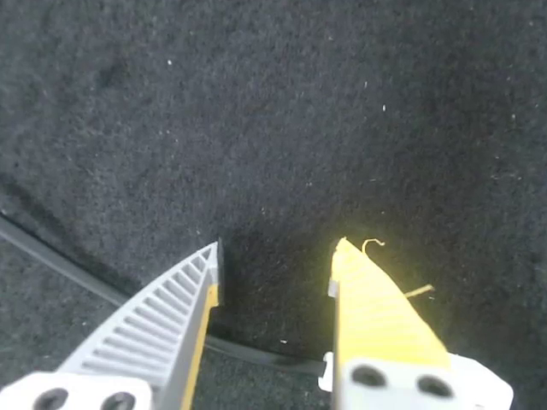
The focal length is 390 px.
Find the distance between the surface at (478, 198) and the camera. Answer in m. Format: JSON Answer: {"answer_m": 0.133}
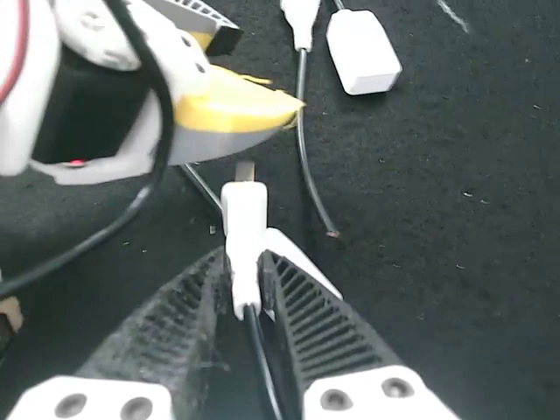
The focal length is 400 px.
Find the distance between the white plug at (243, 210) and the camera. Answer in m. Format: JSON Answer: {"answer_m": 0.123}
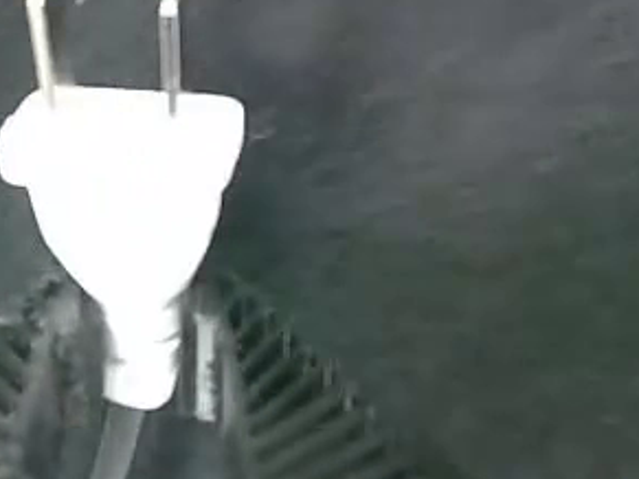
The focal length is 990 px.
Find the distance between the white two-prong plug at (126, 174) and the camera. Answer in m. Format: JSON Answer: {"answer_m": 0.110}
